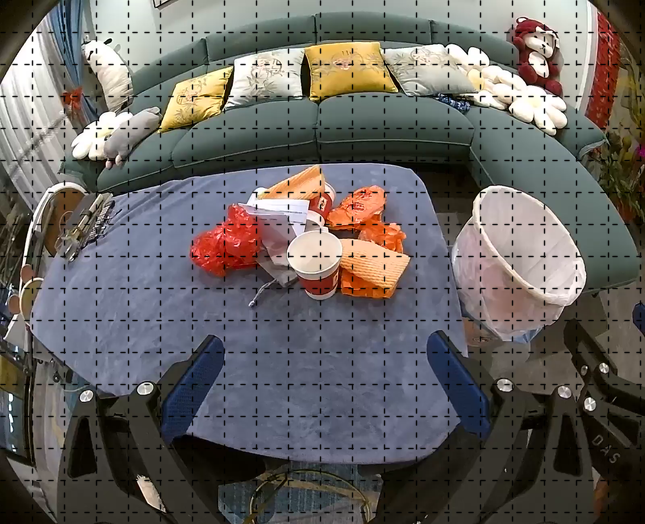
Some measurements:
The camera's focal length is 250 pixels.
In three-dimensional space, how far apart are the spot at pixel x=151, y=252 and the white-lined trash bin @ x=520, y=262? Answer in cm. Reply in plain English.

The Euclidean distance from the spot at pixel x=151, y=252 to the white-lined trash bin @ x=520, y=262 measures 81.1 centimetres.

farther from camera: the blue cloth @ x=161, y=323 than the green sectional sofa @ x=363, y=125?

No.

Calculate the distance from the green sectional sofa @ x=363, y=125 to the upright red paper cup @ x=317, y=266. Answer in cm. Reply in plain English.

The distance of the green sectional sofa @ x=363, y=125 from the upright red paper cup @ x=317, y=266 is about 80.7 centimetres.

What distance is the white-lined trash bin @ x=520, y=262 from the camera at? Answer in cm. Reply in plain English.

From the viewpoint of this photo, the white-lined trash bin @ x=520, y=262 is 41.4 centimetres away.

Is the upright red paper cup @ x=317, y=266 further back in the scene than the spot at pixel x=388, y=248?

No.

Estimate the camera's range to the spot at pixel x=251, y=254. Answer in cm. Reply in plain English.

Looking through the camera, the spot at pixel x=251, y=254 is about 35.5 centimetres away.

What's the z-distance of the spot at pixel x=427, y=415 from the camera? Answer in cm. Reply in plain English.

The spot at pixel x=427, y=415 is at a depth of 24.7 centimetres.

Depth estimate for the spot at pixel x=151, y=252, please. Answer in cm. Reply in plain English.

The camera is separated from the spot at pixel x=151, y=252 by 45.6 centimetres.

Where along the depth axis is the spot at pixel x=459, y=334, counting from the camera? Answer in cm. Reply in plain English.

The spot at pixel x=459, y=334 lies at roughly 30.4 centimetres from the camera.

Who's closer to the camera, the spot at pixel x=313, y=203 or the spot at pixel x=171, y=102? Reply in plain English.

Depth-wise, of the spot at pixel x=313, y=203 and the spot at pixel x=171, y=102, the nearer is the spot at pixel x=313, y=203.

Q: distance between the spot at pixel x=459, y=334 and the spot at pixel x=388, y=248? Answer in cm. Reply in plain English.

The distance separating the spot at pixel x=459, y=334 and the spot at pixel x=388, y=248 is roughly 17.3 centimetres.

